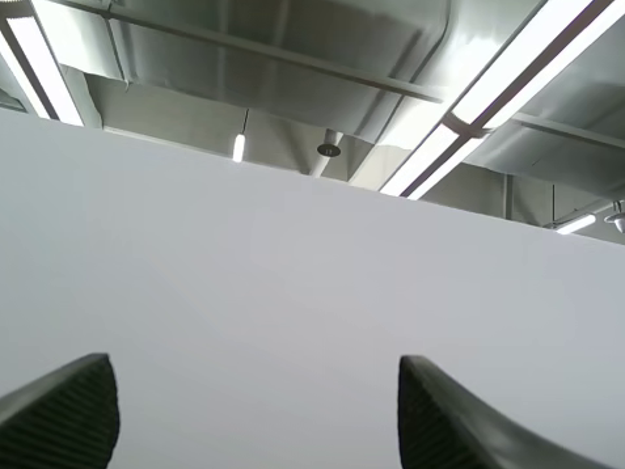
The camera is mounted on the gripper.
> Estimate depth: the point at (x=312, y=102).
About 217.3 cm.
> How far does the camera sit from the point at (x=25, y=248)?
About 30.4 cm.
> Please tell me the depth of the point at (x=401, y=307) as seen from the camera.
About 33.8 cm.
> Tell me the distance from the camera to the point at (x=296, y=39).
About 186.5 cm.
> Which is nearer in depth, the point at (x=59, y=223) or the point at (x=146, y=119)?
The point at (x=59, y=223).
